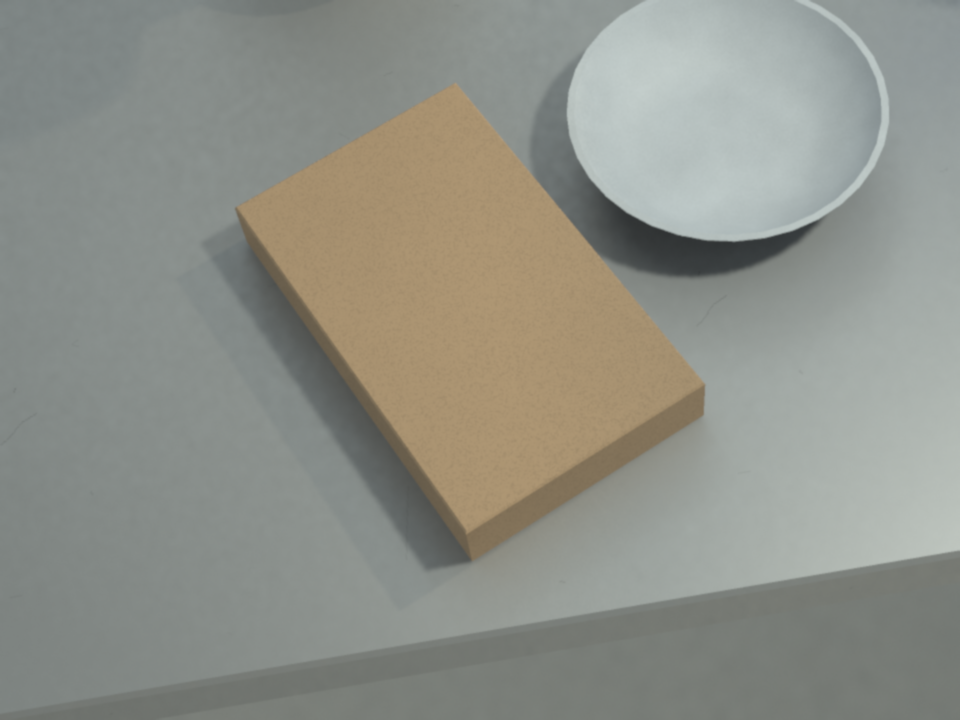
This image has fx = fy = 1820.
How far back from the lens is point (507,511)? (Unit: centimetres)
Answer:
Point (507,511) sits 66.7 cm from the camera.
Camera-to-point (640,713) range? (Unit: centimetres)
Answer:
The estimated depth of point (640,713) from the camera is 144.7 cm.
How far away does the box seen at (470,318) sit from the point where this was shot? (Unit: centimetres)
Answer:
Along the camera's viewing axis, the box seen at (470,318) is 70.4 cm out.
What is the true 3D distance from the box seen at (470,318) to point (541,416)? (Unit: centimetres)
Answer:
The distance of the box seen at (470,318) from point (541,416) is about 5.2 cm.
